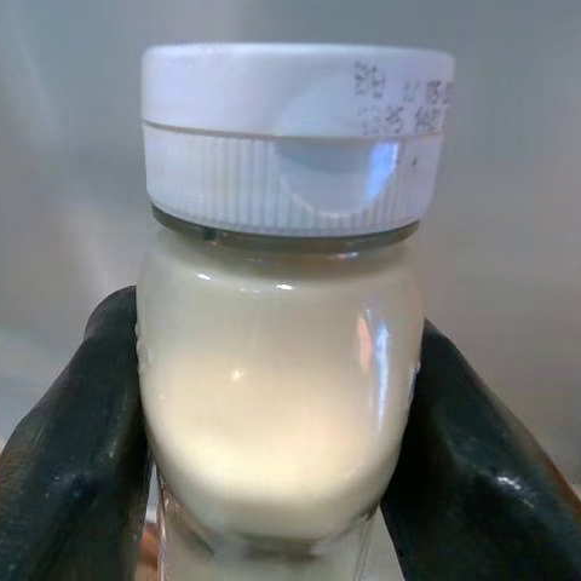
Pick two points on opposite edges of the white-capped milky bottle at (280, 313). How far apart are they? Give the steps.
Actual size ≈ 3.8 cm
Edge pixels: (138, 310), (422, 316)
Size in pixels = √((422 − 138)² + (316 − 310)²) = 284 px
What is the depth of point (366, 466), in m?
0.060
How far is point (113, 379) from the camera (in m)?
0.063
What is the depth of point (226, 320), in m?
0.058
